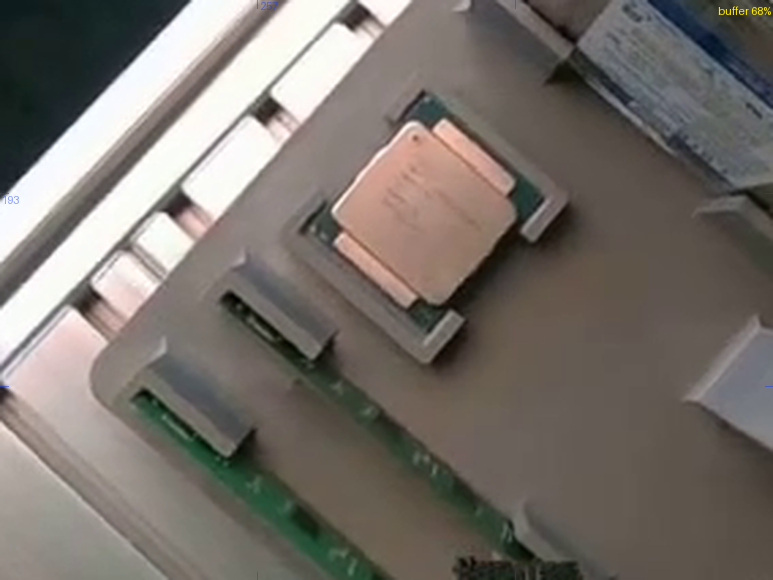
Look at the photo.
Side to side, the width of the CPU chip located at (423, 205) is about 4.9 cm.
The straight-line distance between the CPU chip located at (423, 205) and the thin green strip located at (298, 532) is 9.7 cm.
